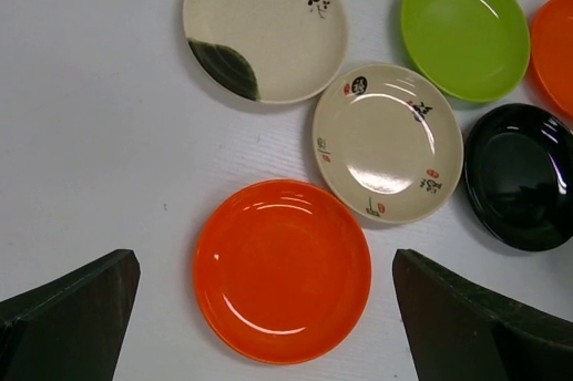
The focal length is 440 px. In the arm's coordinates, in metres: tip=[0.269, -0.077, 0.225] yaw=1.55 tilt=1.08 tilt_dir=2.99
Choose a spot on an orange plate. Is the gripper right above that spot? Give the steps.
Orange plate: at (283, 305)
Going straight down, the gripper lands at: (211, 276)
Error right in the image ≈ 0.059 m
Error up in the image ≈ -0.023 m
Image right, in the arm's axes = (cos(yaw), sin(yaw)) = (cos(1.55), sin(1.55)) = (0.021, 1.000)
Image up, in the arm's axes = (-sin(yaw), cos(yaw)) = (-1.000, 0.021)
Move = error right × image right + error up × image up = 0.059 × (0.021, 1.000) + (-0.023) × (-1.000, 0.021) = (0.024, 0.059) m
Goal = tip + move = (0.269, -0.077) + (0.024, 0.059) = (0.293, -0.018) m
Distance to move = √(0.024² + 0.059²) = 0.064 m
Lined up (within 0.02 m)? 0.064 ≥ 0.02, so no
